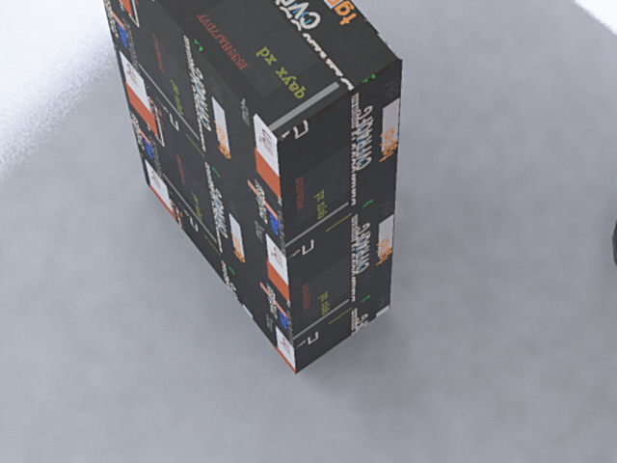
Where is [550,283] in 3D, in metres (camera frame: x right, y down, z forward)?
(0.080, 0.017, 0.608)

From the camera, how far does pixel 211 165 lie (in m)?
0.519

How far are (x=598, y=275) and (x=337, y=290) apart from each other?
100mm

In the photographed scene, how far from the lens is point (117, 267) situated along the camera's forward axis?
613 mm

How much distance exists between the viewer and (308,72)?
0.450 metres

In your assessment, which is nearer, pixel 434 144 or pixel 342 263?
pixel 342 263

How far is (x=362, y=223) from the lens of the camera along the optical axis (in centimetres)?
52.4

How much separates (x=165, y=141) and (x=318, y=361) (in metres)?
0.094

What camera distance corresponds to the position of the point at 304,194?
479 millimetres

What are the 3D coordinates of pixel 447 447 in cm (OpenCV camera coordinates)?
(4.4, 6.8, 58.6)

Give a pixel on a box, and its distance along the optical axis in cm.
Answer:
[272, 152], 45.1 cm

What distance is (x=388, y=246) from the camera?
0.555m

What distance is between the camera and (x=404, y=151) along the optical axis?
2.060ft

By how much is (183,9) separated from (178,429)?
0.584 ft

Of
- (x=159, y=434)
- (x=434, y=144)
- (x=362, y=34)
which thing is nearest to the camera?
(x=362, y=34)

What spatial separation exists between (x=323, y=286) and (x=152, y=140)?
0.073 meters

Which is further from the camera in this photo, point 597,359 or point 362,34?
point 597,359

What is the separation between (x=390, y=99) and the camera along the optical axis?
467 millimetres
